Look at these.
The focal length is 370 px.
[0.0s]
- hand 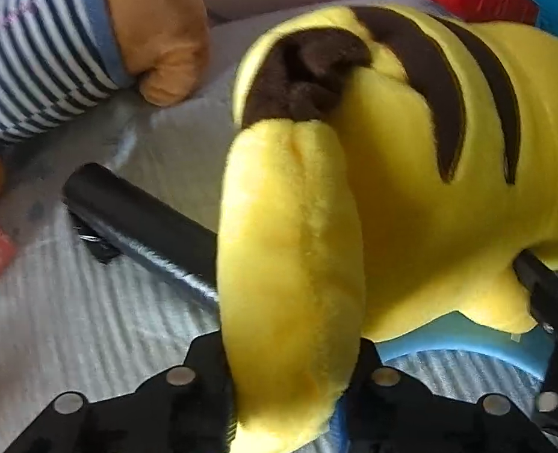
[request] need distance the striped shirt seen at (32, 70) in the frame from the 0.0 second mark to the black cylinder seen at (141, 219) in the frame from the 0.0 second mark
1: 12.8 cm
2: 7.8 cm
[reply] 1
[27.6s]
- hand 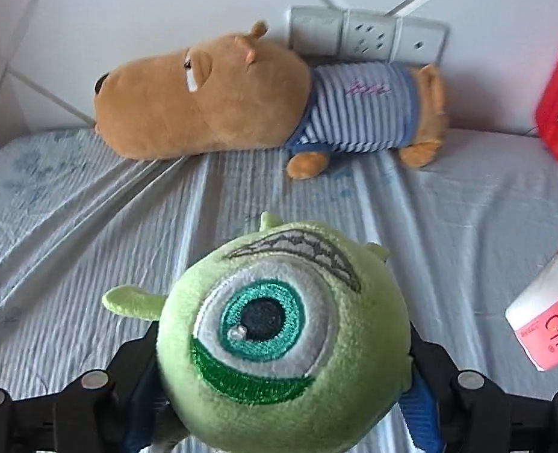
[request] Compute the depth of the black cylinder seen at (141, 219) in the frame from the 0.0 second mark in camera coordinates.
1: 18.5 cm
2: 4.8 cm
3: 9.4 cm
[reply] 1
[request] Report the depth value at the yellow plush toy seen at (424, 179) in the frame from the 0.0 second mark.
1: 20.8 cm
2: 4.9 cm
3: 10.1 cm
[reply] 3
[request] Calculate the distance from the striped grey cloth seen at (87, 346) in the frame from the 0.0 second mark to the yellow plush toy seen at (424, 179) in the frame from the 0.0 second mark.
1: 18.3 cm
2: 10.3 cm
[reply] 1
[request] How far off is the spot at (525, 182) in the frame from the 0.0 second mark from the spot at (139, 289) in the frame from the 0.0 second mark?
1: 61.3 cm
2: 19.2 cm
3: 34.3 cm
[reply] 2
